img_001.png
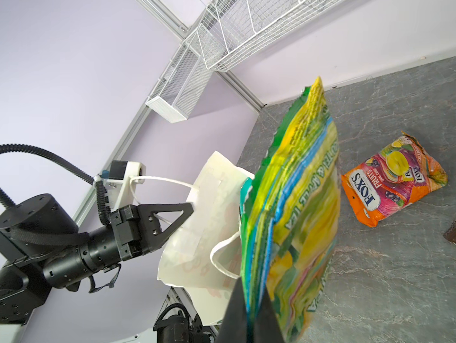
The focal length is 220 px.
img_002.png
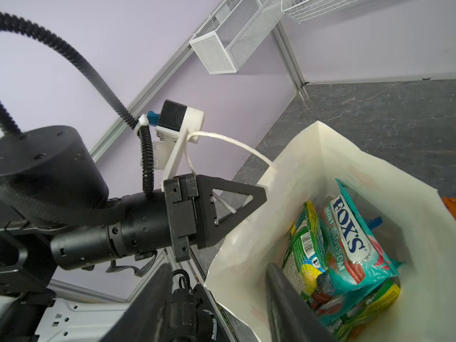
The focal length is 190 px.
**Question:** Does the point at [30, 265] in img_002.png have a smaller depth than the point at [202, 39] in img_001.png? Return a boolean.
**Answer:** true

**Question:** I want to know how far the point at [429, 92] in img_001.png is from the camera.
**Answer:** 40.4 centimetres

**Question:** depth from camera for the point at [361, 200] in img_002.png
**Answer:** 25.6 centimetres

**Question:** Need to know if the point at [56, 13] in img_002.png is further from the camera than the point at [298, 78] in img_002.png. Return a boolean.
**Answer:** false

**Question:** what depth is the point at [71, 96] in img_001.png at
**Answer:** 65.9 centimetres

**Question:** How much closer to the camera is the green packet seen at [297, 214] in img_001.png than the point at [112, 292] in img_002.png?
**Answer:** 55.2 centimetres

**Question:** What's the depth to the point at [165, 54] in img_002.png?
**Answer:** 51.2 centimetres

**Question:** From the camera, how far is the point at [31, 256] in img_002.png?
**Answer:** 15.7 centimetres

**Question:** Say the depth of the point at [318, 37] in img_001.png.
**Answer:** 56.0 centimetres

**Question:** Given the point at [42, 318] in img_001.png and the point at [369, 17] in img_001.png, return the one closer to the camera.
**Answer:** the point at [369, 17] in img_001.png

